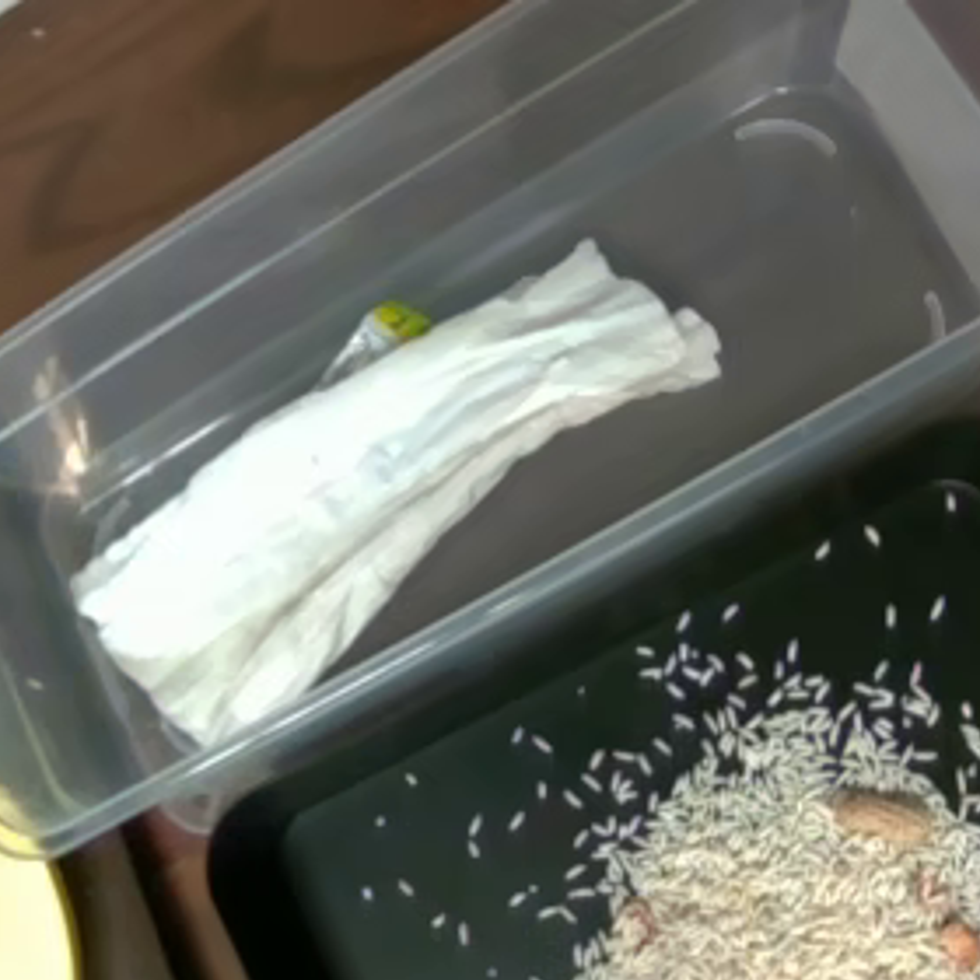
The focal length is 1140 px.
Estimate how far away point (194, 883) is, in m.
0.39
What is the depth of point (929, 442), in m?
0.33
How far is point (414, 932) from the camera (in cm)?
36.5
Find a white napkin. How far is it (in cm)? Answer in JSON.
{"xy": [236, 593], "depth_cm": 35.0}
